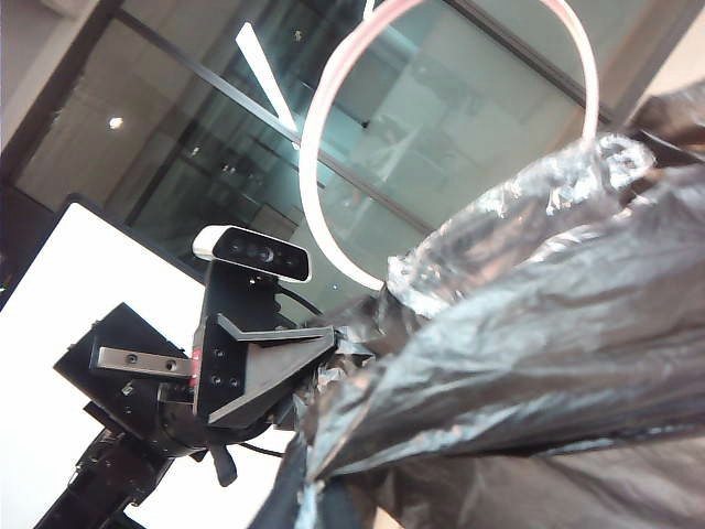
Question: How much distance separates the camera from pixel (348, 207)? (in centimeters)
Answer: 285.5 centimeters

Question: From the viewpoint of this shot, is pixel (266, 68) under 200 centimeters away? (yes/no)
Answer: no

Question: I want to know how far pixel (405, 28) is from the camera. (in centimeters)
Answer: 280.6 centimeters

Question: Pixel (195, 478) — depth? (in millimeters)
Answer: 1078 millimeters

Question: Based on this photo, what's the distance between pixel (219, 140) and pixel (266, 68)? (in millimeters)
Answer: 541 millimeters

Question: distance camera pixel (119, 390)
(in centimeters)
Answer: 32.0 centimeters

